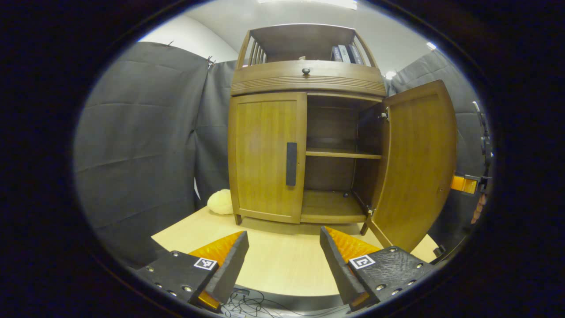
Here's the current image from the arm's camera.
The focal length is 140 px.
What's the distance from my viewpoint to the shoe cabinet located at 304,79? Answer in cm. Answer in a sentence. The camera sees the shoe cabinet located at 304,79 at a depth of 20.3 cm.
Depth estimate for the worktop located at 282,260, please. Answer in cm. Answer in a sentence. The distance from the camera to the worktop located at 282,260 is 18.2 cm.
Please determine how far apart the worktop located at 282,260 and the shoe cabinet located at 304,79 are. Answer in cm. Answer in a sentence. The actual distance between the worktop located at 282,260 and the shoe cabinet located at 304,79 is close to 35.3 cm.
am i right that the point at 317,202 is further from camera than the point at 325,192
(Y/N) N
If you stretched a string from the point at 325,192 straight to the point at 317,202, how long would it be? Answer in cm. Answer in a sentence. The actual distance between the point at 325,192 and the point at 317,202 is close to 7.9 cm.
How far off is the point at 329,235 from whoever took this picture? Answer in cm. Answer in a sentence. From the lens, the point at 329,235 is about 11.4 cm away.
How far does the point at 346,259 lie from the point of view of this shot? Answer in cm. Answer in a sentence. The distance from the camera to the point at 346,259 is 7.1 cm.
is the point at 303,236 further away than 10 cm from cam
(Y/N) Y
